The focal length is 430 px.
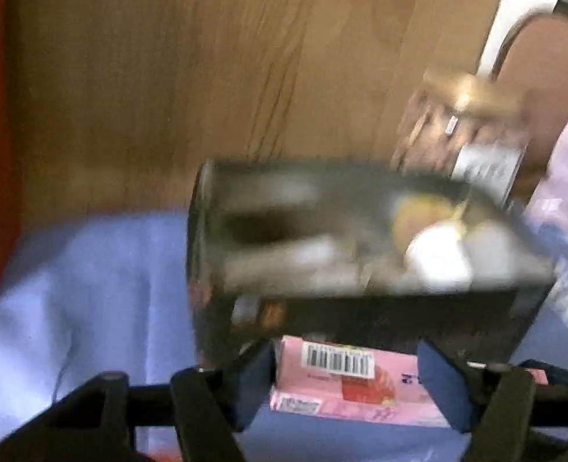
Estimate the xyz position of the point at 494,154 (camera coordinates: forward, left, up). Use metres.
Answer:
(0.310, -0.165, 0.062)

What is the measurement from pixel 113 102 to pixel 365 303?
25.6cm

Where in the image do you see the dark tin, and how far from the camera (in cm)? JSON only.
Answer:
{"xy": [361, 312], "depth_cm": 19.7}

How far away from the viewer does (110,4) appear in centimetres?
27.1

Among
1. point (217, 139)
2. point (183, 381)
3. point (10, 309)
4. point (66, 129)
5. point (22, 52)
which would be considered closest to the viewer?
point (183, 381)

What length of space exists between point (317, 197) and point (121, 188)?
0.591 feet

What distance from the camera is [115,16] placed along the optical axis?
0.277 m

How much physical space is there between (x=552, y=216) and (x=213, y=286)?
0.419 m

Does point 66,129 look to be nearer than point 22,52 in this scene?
No

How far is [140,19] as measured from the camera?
0.933 ft

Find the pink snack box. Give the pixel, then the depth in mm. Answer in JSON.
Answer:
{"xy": [344, 378], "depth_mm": 137}

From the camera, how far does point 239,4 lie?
294 mm

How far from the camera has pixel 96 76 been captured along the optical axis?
0.991 feet

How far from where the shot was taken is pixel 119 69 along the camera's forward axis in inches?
11.99

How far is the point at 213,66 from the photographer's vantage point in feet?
1.060

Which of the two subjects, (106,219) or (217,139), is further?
(217,139)

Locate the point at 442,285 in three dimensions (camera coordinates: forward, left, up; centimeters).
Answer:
(19.8, -7.7, -2.7)

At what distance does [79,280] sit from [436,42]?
1.143ft

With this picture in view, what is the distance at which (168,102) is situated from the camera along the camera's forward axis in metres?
0.332
